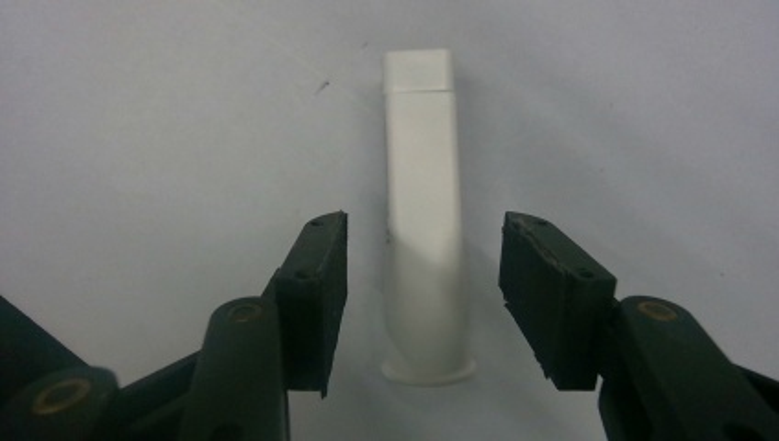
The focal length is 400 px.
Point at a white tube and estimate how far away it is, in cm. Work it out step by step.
Pixel: (423, 210)
Endpoints: (388, 217), (462, 217)
Span in pixels = 462 - 388 = 74 px
Real span: about 1.8 cm
Depth = focal length * real span / span in pixels = 400 * 1.8 / 74 = 9.7 cm
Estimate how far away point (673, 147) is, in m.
0.143
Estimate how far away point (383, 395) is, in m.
0.144
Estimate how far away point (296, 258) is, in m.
0.080
